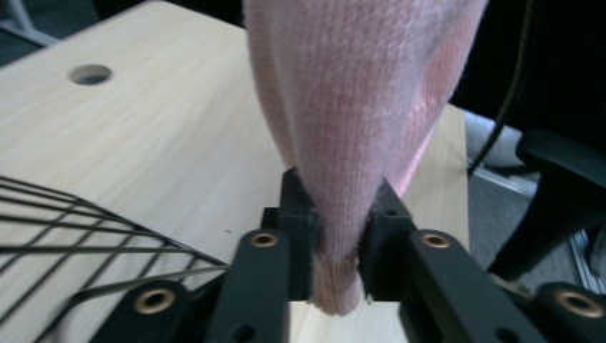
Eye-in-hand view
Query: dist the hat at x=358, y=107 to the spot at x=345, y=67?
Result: 0.4in
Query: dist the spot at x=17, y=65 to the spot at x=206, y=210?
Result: 13.2in
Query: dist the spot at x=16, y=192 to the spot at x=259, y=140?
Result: 9.6in
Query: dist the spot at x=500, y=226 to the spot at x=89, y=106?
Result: 52.9in
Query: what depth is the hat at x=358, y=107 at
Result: 2.7in
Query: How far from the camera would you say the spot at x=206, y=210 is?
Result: 12.4in
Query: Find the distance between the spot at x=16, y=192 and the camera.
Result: 11.4in
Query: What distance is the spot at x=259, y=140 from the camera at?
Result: 15.4in
